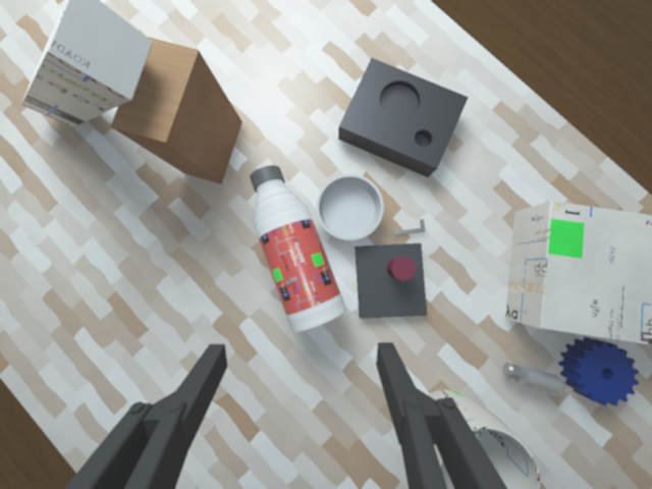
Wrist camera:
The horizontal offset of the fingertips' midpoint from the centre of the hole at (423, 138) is 7.9 in.
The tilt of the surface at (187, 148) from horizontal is 90°.
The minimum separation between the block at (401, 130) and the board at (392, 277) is 2.7 in.
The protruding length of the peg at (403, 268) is 0.9 in.
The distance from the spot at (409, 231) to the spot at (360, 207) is 2.2 in.
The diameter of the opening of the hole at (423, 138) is 0.7 in.
